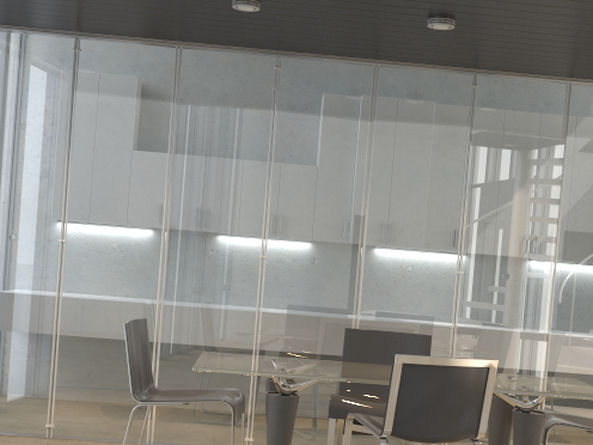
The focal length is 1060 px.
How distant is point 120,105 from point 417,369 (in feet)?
10.5

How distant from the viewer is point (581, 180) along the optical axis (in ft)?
23.8

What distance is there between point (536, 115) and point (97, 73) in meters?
2.96

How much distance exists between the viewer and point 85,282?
7105mm

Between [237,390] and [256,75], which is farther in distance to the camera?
[256,75]

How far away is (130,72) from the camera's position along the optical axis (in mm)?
7177

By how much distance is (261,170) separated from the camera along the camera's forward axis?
716cm

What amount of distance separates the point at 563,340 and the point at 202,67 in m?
3.08

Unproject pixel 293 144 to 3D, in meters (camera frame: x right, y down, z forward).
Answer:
(-0.02, -0.52, 7.18)

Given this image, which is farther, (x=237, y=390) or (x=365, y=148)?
(x=365, y=148)

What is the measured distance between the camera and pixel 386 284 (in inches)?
283

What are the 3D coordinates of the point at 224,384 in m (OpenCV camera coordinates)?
(-0.49, 1.09, 7.11)

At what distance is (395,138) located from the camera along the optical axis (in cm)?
723

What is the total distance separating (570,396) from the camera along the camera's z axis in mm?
5400

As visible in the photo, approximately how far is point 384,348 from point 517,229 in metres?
1.37

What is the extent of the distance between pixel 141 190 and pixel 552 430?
3.25 metres

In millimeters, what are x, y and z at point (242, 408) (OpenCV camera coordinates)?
(-305, 1043, 5905)

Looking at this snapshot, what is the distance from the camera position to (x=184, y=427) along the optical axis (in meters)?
7.12

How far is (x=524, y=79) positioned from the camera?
7.25 metres

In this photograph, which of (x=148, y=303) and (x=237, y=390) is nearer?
(x=237, y=390)

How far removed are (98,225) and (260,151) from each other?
1.18m
